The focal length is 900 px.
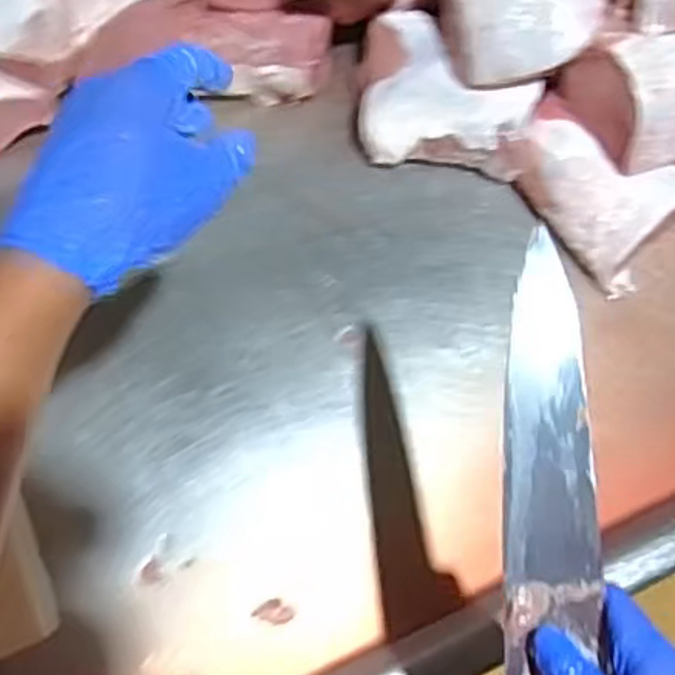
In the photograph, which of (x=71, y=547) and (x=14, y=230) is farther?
(x=71, y=547)

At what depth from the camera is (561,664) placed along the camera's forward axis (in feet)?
1.45

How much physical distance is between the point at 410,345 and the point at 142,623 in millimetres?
284

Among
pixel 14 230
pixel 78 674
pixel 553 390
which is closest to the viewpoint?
pixel 14 230

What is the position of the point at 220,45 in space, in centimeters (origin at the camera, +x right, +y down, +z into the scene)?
(-9.8, -24.4, 74.2)

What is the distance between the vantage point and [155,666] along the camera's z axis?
60.9 cm

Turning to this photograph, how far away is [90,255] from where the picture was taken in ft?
1.12

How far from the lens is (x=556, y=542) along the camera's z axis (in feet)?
1.50

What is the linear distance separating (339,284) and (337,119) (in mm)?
176

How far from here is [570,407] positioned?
1.503 feet

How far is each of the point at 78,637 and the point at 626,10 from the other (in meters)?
0.63

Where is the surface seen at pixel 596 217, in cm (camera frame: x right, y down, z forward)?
(21.0, -9.8, 74.0)

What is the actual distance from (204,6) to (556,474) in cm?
50.3

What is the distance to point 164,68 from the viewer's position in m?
0.39

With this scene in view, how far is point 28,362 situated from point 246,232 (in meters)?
0.43

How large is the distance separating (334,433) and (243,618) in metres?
0.15

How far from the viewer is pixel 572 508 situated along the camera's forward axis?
45.5 cm

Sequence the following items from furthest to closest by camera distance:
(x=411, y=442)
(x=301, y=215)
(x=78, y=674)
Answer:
(x=301, y=215)
(x=411, y=442)
(x=78, y=674)

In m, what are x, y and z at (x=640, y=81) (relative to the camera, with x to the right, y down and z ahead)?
(0.237, -0.202, 0.713)

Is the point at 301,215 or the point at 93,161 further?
the point at 301,215

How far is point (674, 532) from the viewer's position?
654 mm

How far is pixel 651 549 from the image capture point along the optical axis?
64.3 centimetres

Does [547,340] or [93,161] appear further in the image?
[547,340]
